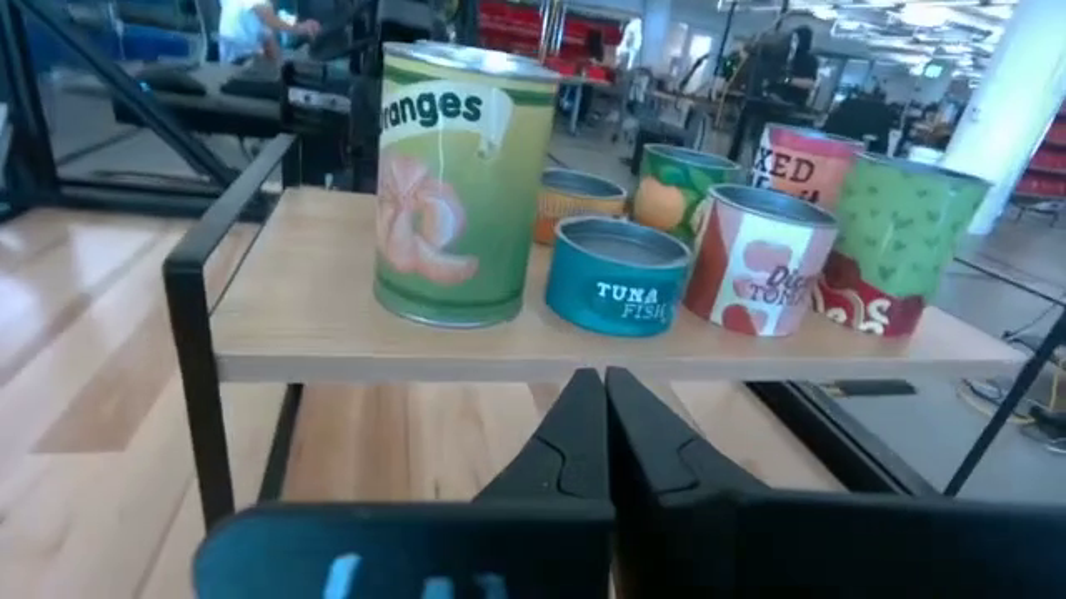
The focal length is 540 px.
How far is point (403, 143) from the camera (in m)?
0.209
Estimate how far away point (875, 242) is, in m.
0.288
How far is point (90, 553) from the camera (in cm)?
26.1
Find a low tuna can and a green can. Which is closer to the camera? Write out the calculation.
Low tuna can: pixel (620, 263), depth ≈ 24.0 cm
Green can: pixel (468, 97), depth ≈ 19.5 cm
Comparison: 19.5 < 24.0
Answer: green can
